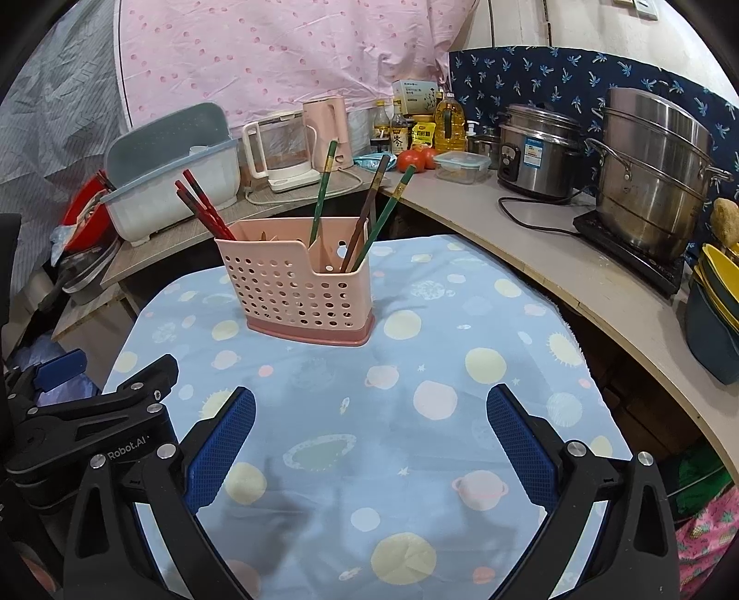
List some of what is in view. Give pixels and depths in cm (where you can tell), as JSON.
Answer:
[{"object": "stacked steel steamer pot", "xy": [651, 171]}, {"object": "rice cooker", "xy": [538, 150], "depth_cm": 55.6}]

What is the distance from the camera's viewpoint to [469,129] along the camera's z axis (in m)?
0.93

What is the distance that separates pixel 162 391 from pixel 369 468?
19.6cm

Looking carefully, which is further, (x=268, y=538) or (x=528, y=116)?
(x=528, y=116)

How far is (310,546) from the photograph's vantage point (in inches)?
7.02

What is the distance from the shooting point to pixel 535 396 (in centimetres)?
27.6

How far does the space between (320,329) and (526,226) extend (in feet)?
1.54

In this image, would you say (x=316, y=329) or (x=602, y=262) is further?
(x=602, y=262)

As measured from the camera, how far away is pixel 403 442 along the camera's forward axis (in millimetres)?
256

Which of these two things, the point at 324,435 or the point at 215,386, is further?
the point at 215,386

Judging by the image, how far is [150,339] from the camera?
0.38 metres

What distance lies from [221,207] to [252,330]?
46.3 centimetres

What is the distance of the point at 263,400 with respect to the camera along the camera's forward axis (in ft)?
0.98

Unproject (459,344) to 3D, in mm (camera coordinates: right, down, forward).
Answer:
(110, 42, 346)

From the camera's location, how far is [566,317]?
408 millimetres

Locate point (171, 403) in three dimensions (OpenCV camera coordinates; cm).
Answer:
(-26.0, 12.1, 29.1)

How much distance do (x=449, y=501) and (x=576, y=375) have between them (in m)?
0.23

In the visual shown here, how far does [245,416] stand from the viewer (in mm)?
89
